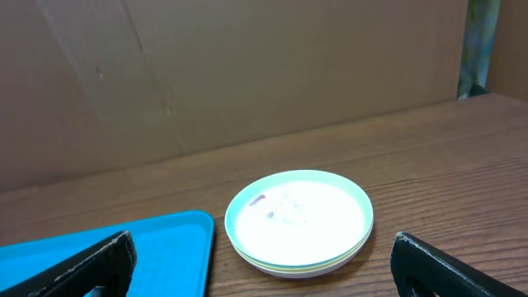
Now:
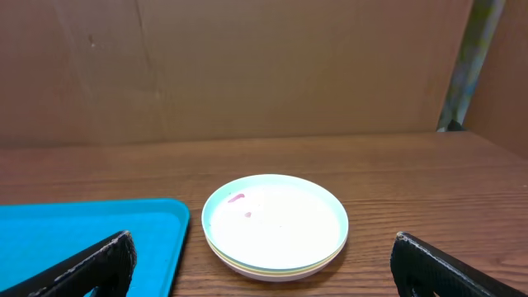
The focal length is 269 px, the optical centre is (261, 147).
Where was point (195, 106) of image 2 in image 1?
[206, 116]
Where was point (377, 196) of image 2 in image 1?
[401, 177]
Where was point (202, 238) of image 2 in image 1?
[228, 243]
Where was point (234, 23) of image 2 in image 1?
[229, 28]
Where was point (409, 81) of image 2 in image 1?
[418, 52]
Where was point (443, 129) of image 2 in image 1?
[465, 95]
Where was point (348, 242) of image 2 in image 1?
[375, 228]
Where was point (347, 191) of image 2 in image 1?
[369, 176]
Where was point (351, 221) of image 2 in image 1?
[376, 206]
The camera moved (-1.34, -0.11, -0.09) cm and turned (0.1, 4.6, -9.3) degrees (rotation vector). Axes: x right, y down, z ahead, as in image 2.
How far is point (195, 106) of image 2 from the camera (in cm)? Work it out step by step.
Same point in image 1: (206, 116)
Lens distortion: small
Corrected for the turn = (206, 116) rotated by (-0.1, -4.6, 9.3) degrees = (189, 105)
Shift in x = 189 - 195 = -6 px, too small to triangulate
Estimated depth: about 59.9 cm
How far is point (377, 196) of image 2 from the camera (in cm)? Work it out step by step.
Same point in image 1: (401, 177)
Lens distortion: small
Corrected for the turn = (401, 177) rotated by (-0.1, -4.6, 9.3) degrees = (368, 196)
Shift in x = 368 - 377 = -9 px, too small to triangulate
Estimated depth: about 41.8 cm
